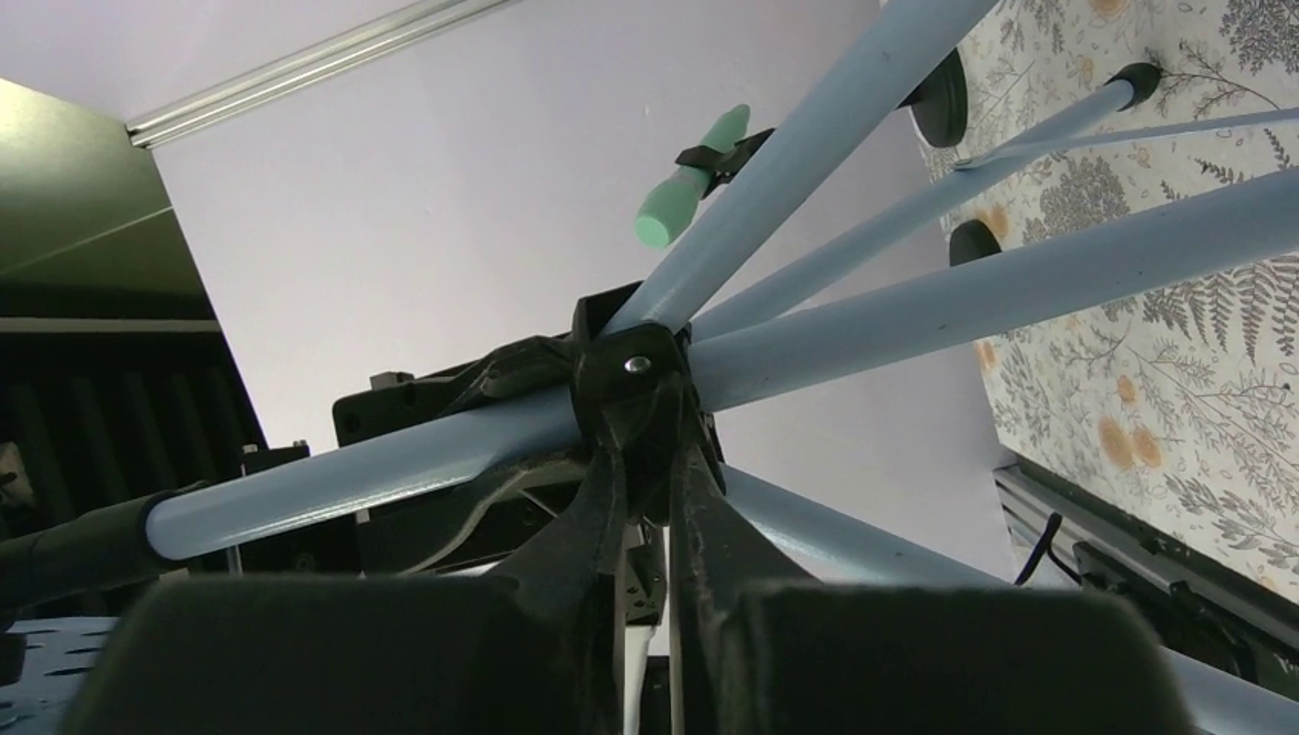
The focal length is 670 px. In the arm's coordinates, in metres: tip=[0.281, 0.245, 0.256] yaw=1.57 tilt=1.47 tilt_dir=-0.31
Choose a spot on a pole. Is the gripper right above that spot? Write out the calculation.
Pole: pixel (927, 45)
Where the gripper would land: right of the picture
Gap right in the picture ≈ -0.063 m
Gap up in the picture ≈ -0.007 m
Picture right, in the arm's axes = (cos(yaw), sin(yaw)) = (cos(1.57), sin(1.57)) = (0.001, 1.000)
Picture up, in the arm's axes = (-sin(yaw), cos(yaw)) = (-1.000, 0.001)
Move = gap right × picture right + gap up × picture up = -0.063 × (0.001, 1.000) + (-0.007) × (-1.000, 0.001) = (0.007, -0.063) m
New position = tip + move = (0.281, 0.245) + (0.007, -0.063) = (0.288, 0.182) m
Length of the move = √(0.007² + (-0.063)²) = 0.063 m
Lined up (within 0.02 m)? 0.063 ≥ 0.02, so no
